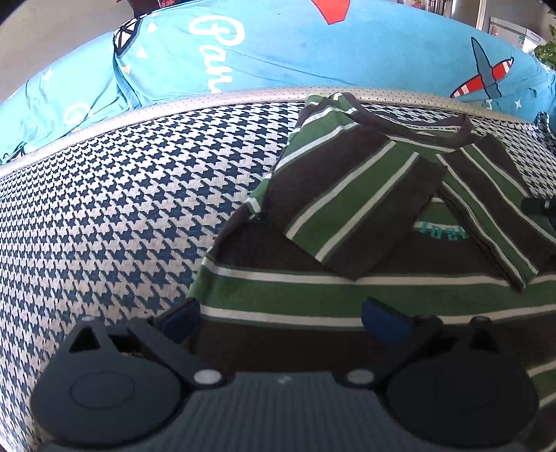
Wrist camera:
**So how far is point (x=285, y=216) from the houndstooth cover located at (x=104, y=208) (centimeters)? Just the number.**
20.4

**depth check: point (x=350, y=294) vs the houndstooth cover located at (x=104, y=208), which is farther**
houndstooth cover located at (x=104, y=208)

**Nearer to camera: point (x=420, y=337), or point (x=291, y=183)?**
point (x=420, y=337)

**Of point (x=202, y=140) and point (x=285, y=216), which is a longer way from the camera?**
point (x=202, y=140)

**Figure out the depth difference between point (x=223, y=66) and the closer point (x=340, y=247)
I need it in centimeters. Just the number.**
12.5

**Length of the straight line joining point (x=350, y=294) and point (x=223, y=66) (centimeters)? Just the number.**
35.7

